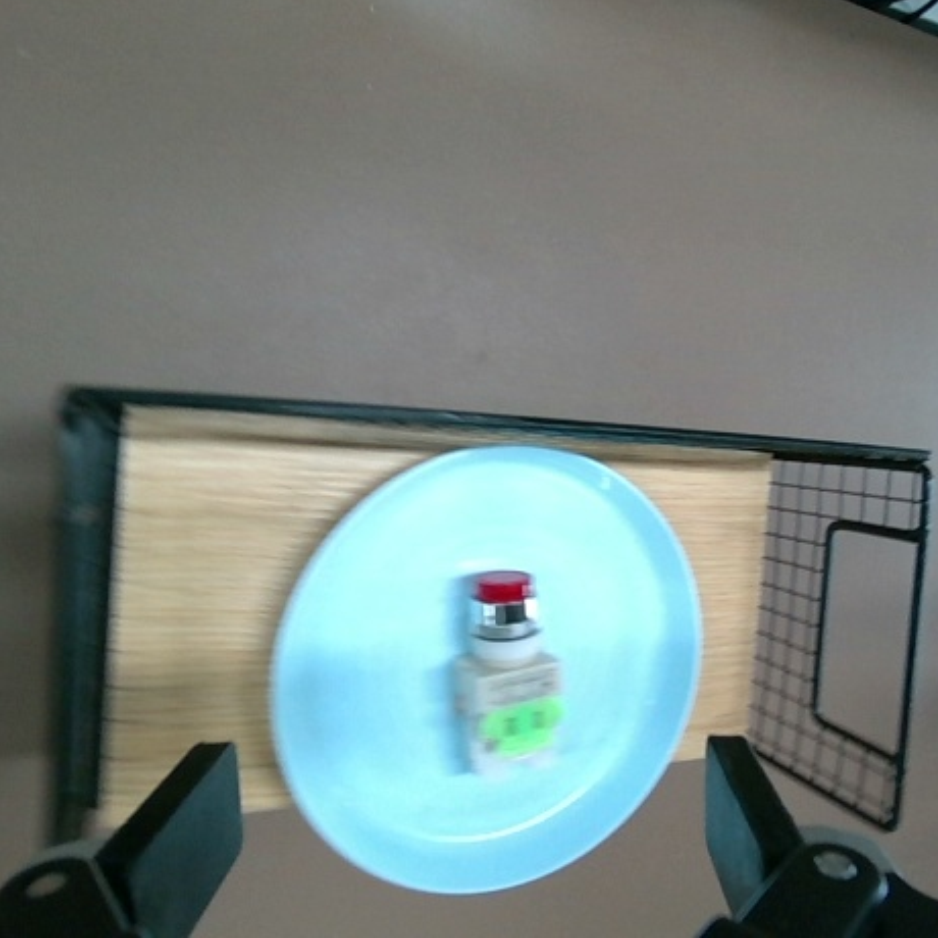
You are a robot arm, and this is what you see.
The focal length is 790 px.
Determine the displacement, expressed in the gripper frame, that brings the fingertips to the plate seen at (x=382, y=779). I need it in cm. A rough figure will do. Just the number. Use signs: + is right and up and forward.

(-5, -8, 15)

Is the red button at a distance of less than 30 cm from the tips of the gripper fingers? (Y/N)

Y.

